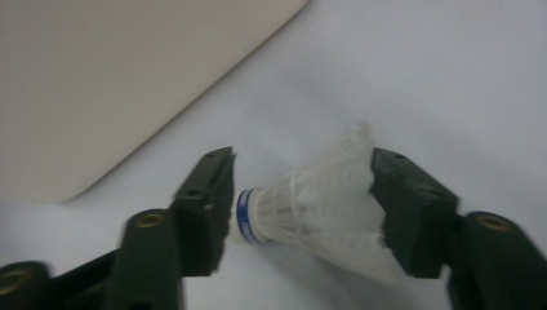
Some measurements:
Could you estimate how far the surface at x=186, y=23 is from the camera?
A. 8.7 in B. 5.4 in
B. 5.4 in
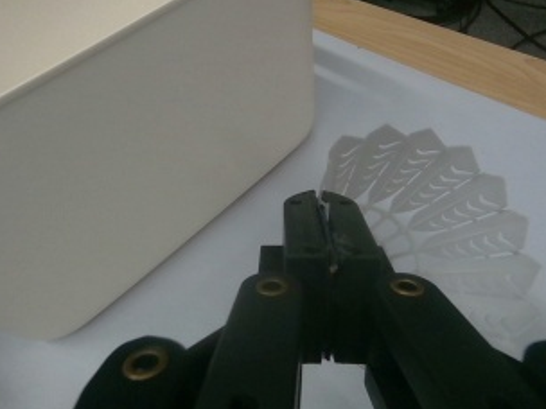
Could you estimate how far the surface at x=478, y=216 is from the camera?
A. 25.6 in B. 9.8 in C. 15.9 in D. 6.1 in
D. 6.1 in
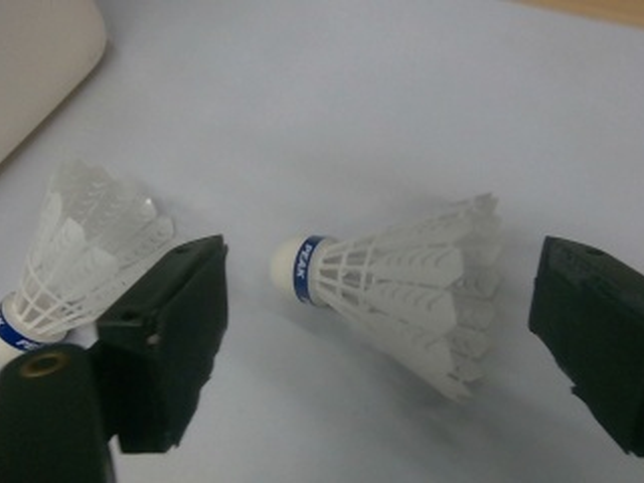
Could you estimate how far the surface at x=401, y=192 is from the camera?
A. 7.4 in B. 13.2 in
A. 7.4 in
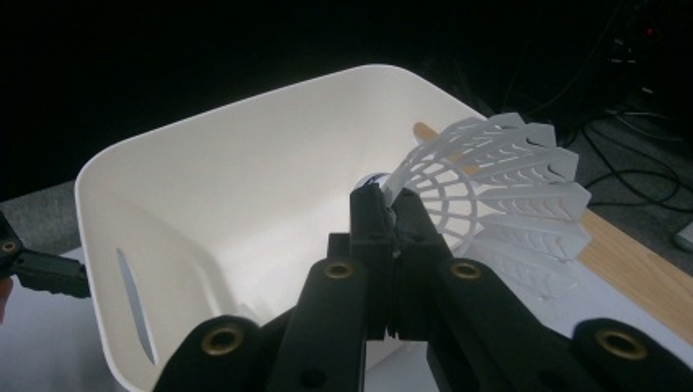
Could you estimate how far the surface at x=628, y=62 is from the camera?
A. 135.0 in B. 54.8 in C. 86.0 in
B. 54.8 in
